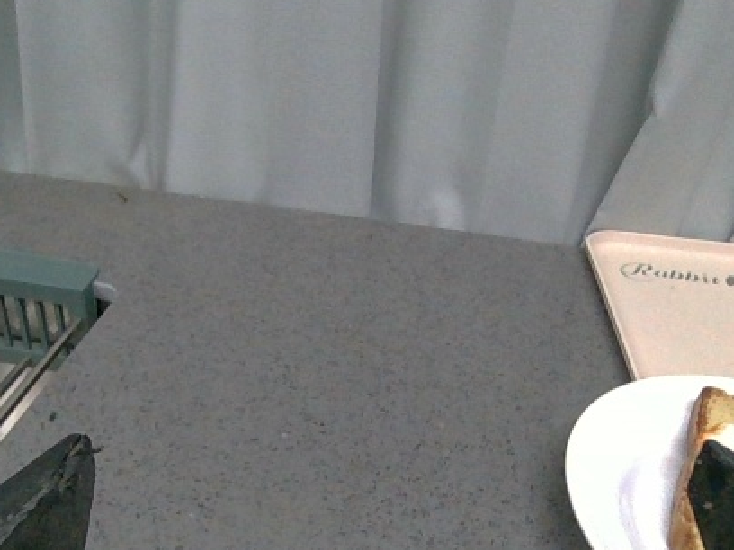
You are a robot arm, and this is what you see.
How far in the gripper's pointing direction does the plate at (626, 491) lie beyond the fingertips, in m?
Approx. 0.218 metres
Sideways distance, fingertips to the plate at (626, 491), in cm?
Right 16.0 centimetres
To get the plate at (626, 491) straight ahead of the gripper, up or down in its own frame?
Down
